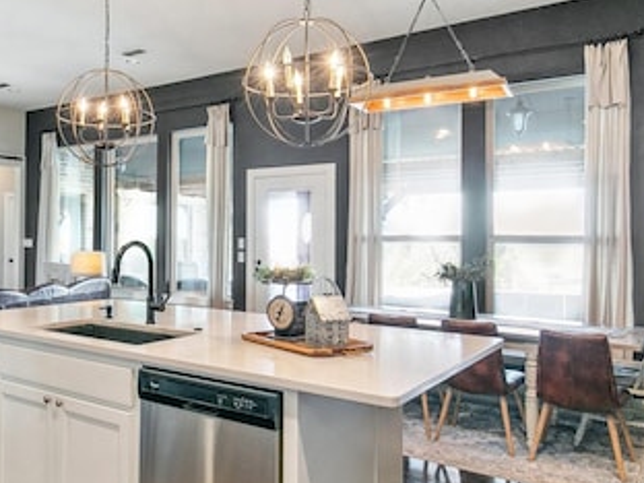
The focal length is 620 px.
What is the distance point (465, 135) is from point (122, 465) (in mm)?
4372

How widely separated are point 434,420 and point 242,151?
3472 mm

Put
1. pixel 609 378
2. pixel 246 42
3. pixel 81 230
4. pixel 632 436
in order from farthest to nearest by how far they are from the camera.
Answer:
pixel 81 230
pixel 246 42
pixel 632 436
pixel 609 378

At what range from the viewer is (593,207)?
520cm

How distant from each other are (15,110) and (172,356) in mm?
7756

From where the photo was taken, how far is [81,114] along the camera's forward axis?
332 cm

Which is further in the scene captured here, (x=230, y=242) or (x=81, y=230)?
(x=81, y=230)

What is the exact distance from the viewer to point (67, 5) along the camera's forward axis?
185 inches

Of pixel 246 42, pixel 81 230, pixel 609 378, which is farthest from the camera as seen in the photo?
pixel 81 230

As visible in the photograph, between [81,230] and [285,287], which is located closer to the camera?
[285,287]

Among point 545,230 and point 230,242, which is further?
point 230,242

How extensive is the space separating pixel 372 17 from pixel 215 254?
9.63 ft

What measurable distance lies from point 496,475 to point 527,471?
216 millimetres

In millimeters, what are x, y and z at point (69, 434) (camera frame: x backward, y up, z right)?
(-2385, -793, -1039)

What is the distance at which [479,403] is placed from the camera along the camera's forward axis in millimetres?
5488

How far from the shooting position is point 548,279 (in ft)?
18.1

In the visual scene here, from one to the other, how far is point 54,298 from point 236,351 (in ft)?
13.3

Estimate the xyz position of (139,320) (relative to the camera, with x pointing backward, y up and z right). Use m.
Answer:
(-2.95, -0.40, -0.91)

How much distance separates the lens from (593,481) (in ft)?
12.6

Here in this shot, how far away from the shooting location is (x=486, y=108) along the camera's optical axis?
564cm

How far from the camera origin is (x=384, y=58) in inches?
239

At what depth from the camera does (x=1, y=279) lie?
8129mm

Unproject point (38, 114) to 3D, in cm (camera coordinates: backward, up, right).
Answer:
(-846, 187, -417)
